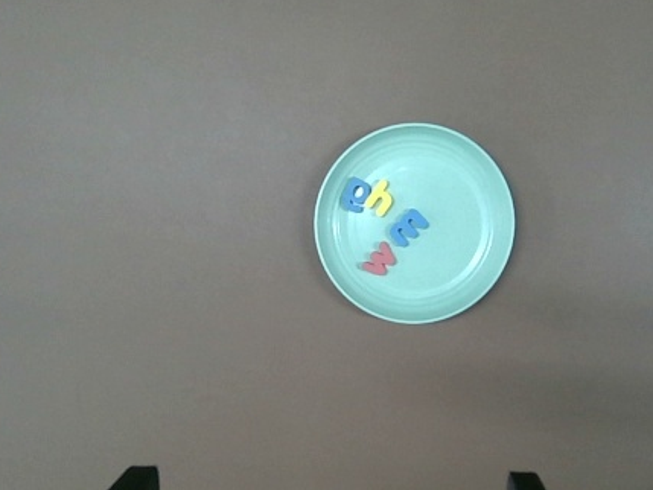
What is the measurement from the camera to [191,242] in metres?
0.64

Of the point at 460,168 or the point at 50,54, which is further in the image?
the point at 50,54

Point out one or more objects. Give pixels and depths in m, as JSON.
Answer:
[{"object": "green plate", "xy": [466, 165], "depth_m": 0.590}]

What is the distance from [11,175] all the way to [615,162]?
0.63 metres

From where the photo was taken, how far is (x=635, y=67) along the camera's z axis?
1.898 feet

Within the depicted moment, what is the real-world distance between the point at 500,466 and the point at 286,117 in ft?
1.42

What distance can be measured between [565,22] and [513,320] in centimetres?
30.6

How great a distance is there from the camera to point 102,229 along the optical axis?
0.65m

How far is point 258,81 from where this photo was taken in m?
0.62

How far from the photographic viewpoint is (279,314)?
2.070ft

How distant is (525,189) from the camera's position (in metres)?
0.60

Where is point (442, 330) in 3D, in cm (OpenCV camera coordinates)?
(12.2, 9.1, 61.2)

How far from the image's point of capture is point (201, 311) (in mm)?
640

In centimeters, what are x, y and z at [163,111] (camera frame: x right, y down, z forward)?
(-16.8, -13.7, 63.5)

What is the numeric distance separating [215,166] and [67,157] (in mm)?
159

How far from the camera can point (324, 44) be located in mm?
613
